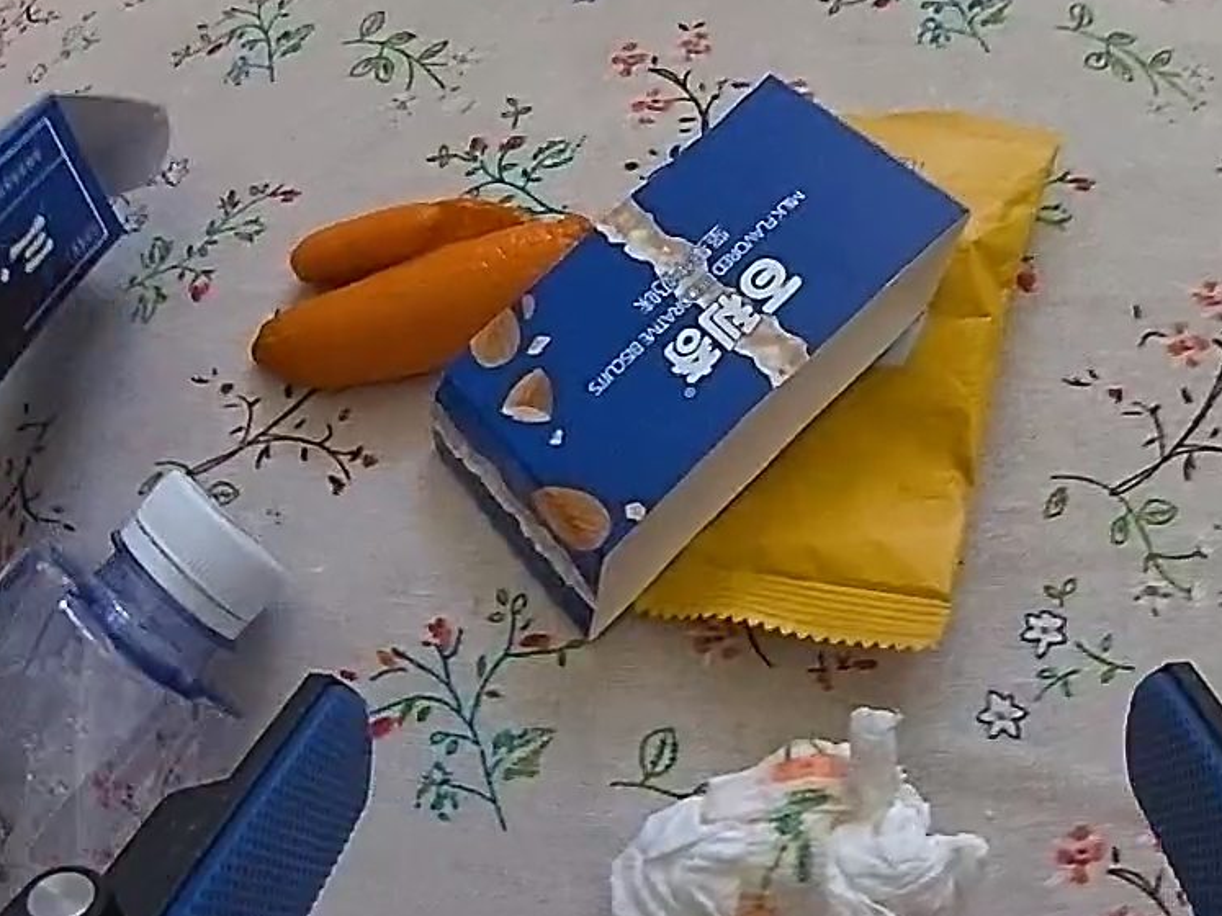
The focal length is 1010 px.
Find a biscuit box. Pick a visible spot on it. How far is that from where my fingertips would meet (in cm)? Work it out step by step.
Where the fingertips would meet: at (757, 690), depth ≈ 12.9 cm
Biscuit box: at (609, 413), depth ≈ 18.0 cm
Ahead = object depth − fingertip depth = 18.0 − 12.9 = 5.1 cm
Right of the fingertips ≈ -2.6 cm
Down from the fingertips ≈ -3.6 cm
Distance = √(ahead² + right² + down²) = √(5.1² + (-2.6)² + (-3.6)²) = 6.8 cm
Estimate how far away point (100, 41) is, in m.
0.276
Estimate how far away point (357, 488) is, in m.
0.204
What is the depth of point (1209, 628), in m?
0.183
